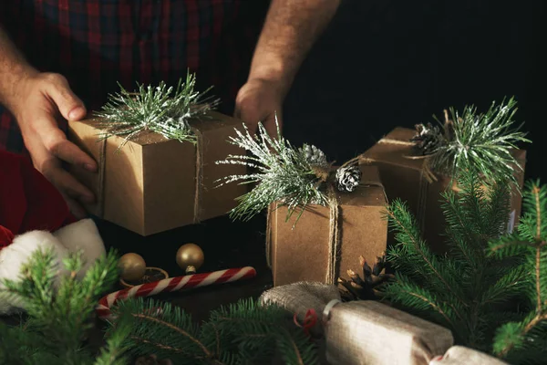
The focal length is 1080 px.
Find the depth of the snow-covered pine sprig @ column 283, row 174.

115.3 centimeters from the camera.

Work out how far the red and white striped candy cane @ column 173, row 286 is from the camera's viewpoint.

Estimated at 117.1 centimeters.

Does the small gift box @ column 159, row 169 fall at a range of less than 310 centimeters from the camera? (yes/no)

Yes.

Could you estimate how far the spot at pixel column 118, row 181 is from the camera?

Close to 130.9 centimeters.

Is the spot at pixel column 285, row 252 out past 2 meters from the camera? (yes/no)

No.

